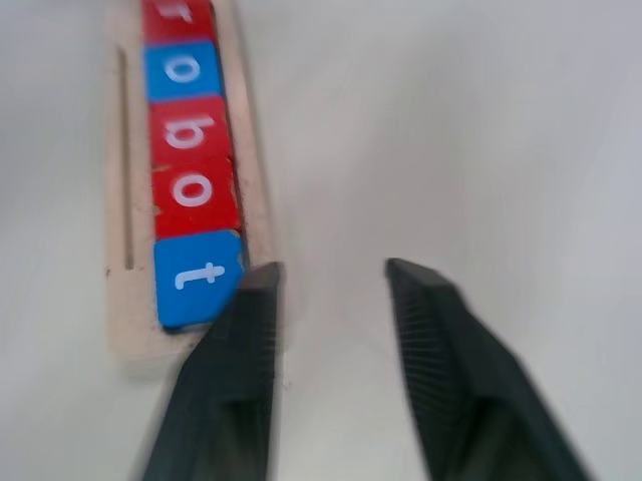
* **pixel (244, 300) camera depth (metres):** 0.075
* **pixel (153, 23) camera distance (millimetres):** 184
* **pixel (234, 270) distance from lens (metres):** 0.139
